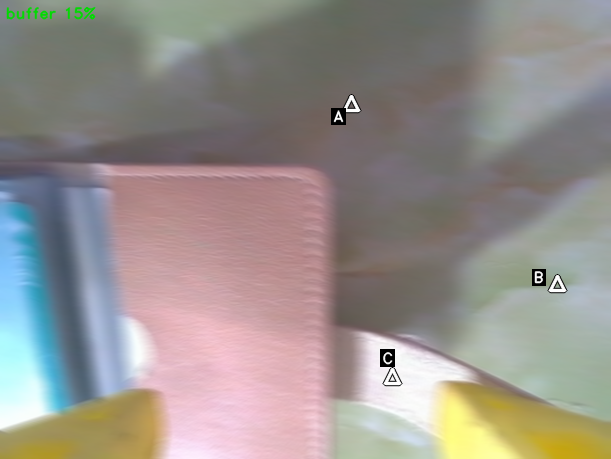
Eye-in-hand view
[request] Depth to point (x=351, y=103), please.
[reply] Roughly 4.5 in from the viewpoint.
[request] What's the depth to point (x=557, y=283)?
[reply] 4.9 in, roughly.
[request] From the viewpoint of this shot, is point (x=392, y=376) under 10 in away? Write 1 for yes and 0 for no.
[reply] 1
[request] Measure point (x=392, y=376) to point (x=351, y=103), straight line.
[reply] It's about 3.1 in.
